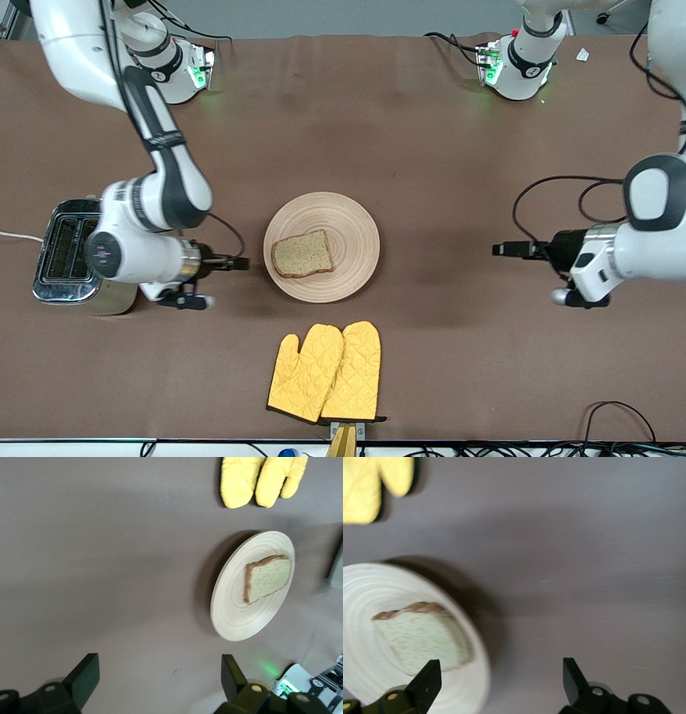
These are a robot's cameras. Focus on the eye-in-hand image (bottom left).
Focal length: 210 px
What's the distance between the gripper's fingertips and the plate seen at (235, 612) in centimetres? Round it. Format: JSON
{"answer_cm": 43}
